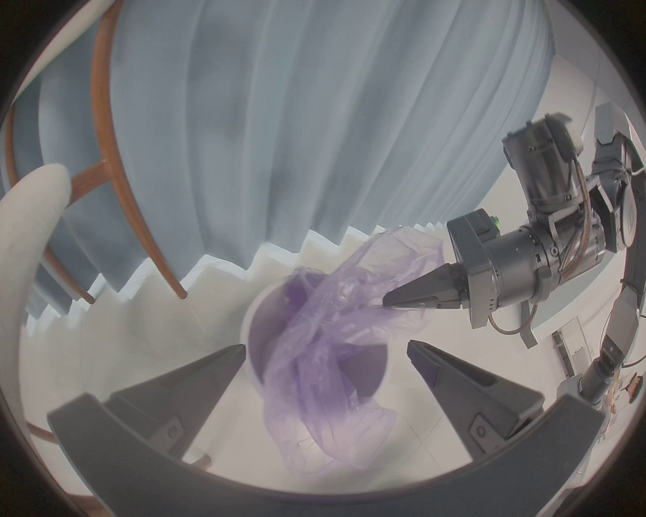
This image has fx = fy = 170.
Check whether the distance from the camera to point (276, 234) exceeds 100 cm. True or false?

false

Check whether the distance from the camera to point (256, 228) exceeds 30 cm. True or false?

true

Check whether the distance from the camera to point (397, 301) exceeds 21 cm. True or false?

false

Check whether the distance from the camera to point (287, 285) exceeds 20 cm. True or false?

true

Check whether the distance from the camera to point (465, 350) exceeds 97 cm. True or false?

false

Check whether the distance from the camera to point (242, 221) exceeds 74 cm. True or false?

false

